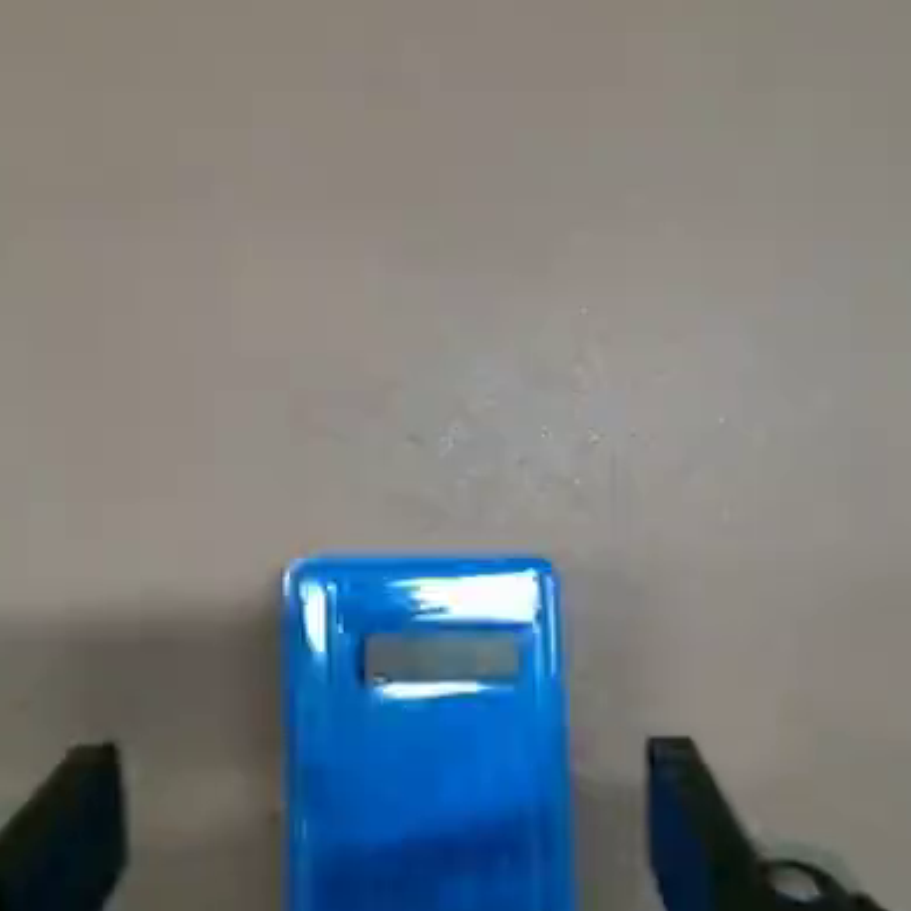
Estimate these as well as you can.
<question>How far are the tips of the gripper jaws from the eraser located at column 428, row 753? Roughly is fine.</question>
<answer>1 centimeter.</answer>
